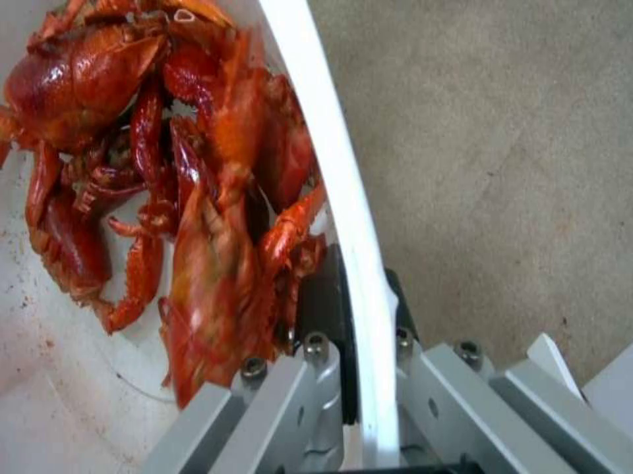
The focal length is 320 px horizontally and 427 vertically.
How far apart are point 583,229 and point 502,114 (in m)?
0.23

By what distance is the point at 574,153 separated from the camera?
24.18 inches

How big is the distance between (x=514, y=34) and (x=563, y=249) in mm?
334

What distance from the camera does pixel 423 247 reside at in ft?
2.35

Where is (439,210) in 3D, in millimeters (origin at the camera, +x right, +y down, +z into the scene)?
(265, -44, 694)

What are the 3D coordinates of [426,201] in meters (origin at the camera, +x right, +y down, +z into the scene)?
(0.239, -0.058, 0.697)

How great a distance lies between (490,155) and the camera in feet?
2.13

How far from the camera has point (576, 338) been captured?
2.204 ft

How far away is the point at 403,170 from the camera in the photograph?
69.9cm

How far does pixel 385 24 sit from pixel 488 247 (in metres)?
0.41

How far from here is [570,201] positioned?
631 millimetres

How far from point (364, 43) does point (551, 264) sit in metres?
0.52

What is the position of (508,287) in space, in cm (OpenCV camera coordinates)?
(41.1, 8.0, 68.6)

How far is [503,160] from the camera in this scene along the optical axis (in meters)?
0.65

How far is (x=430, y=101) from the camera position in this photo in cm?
66.0

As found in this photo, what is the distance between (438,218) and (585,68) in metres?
0.32

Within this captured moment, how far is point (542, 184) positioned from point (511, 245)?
10.7 cm

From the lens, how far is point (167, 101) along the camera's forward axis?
15.7 centimetres
